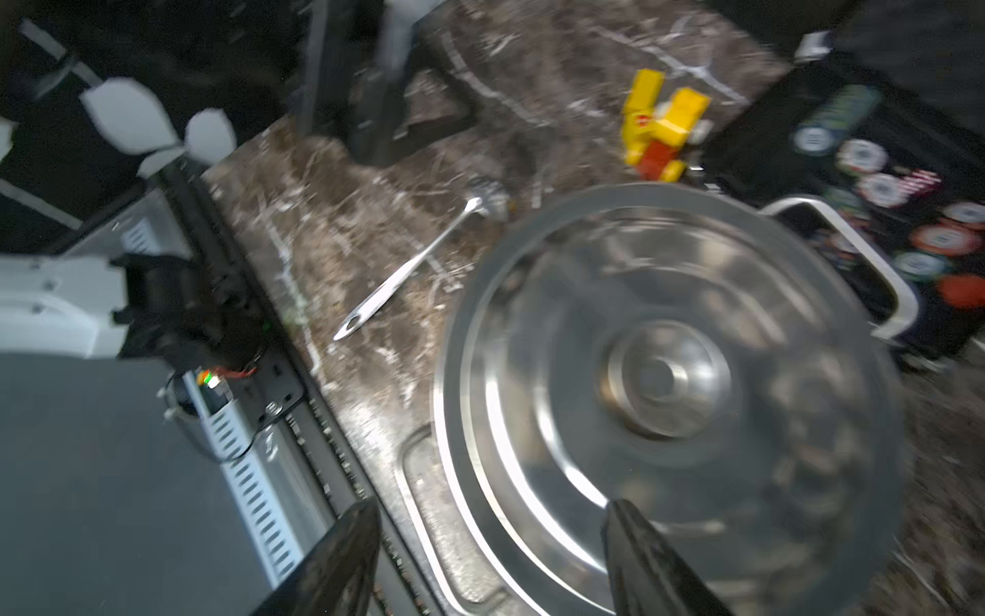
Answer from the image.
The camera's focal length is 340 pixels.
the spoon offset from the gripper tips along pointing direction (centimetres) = 37
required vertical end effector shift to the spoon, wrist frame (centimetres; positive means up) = +2
